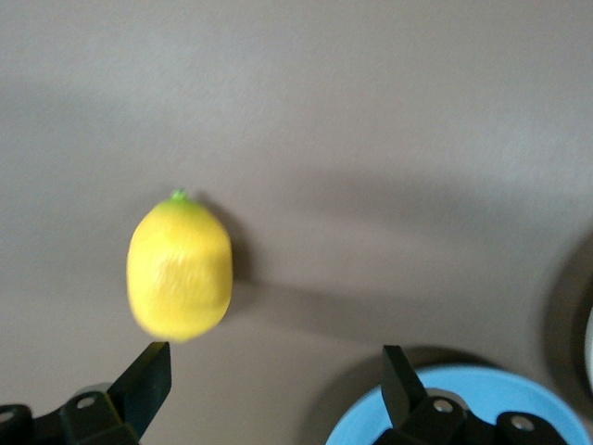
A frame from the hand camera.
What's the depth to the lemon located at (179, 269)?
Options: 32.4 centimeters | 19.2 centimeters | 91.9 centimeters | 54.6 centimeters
19.2 centimeters
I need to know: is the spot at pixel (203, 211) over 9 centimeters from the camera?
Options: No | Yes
Yes
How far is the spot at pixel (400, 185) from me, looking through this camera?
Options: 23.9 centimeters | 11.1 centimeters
23.9 centimeters
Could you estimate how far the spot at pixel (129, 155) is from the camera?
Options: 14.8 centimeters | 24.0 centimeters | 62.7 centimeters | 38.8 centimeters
24.0 centimeters
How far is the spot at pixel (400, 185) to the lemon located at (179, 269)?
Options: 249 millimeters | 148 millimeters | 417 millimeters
148 millimeters
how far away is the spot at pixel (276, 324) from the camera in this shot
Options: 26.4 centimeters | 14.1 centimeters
26.4 centimeters
